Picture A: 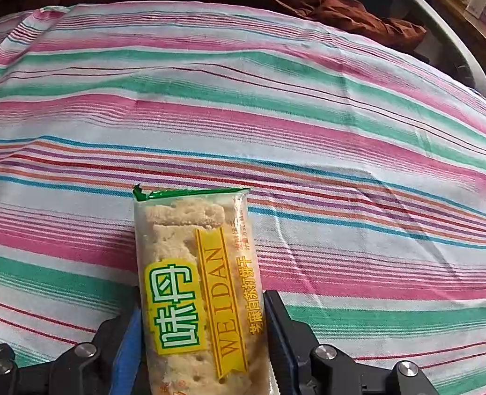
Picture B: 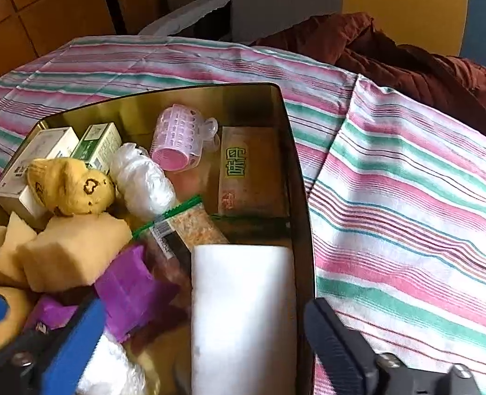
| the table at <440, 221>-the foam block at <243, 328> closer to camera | The foam block. |
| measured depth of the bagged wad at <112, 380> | 11.9 cm. |
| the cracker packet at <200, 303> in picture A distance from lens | 9.6 cm. |
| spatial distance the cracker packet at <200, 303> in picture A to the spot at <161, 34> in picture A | 22.9 cm. |
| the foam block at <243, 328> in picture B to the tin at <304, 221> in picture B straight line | 7.0 cm. |
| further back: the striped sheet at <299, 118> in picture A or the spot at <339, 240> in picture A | The striped sheet at <299, 118> in picture A. |
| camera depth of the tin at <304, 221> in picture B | 16.6 cm. |
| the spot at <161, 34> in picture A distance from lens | 22.1 cm. |
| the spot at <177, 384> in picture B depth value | 15.1 cm. |
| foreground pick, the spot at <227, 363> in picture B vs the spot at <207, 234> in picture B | The spot at <227, 363> in picture B. |
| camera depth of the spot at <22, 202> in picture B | 19.3 cm. |
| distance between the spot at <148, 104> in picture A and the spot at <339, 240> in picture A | 14.4 cm. |
